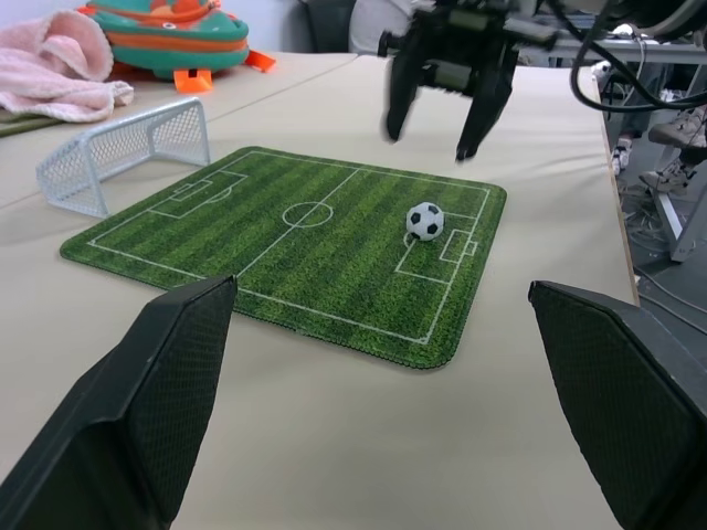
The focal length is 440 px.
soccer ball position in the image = (424, 221)
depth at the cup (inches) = Can't see any cup
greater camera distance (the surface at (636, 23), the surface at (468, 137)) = surface at (636, 23)
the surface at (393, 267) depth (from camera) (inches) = 9.2
